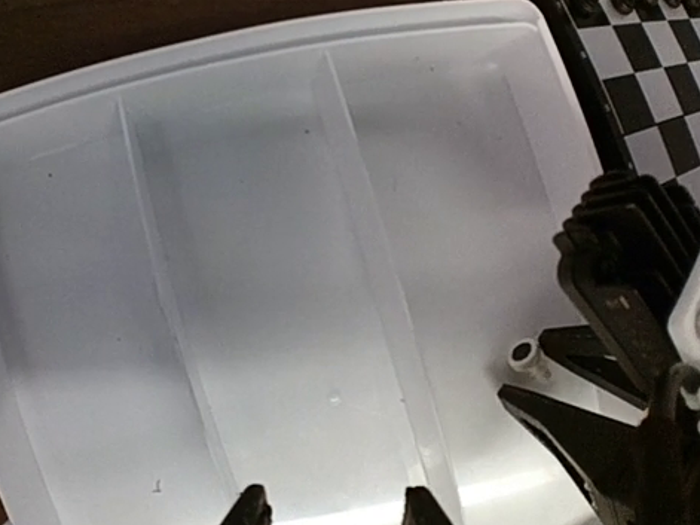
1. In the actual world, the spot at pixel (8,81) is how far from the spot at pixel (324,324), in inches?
7.1in
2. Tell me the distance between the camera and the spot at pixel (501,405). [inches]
8.5in
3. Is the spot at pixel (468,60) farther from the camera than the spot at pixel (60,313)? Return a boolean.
true
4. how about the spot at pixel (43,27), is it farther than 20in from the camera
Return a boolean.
false
